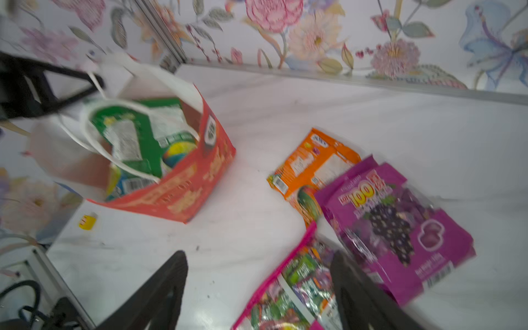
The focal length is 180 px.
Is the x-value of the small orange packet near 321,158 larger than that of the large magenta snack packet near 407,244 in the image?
No
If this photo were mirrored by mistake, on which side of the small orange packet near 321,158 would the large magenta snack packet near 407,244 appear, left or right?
Left
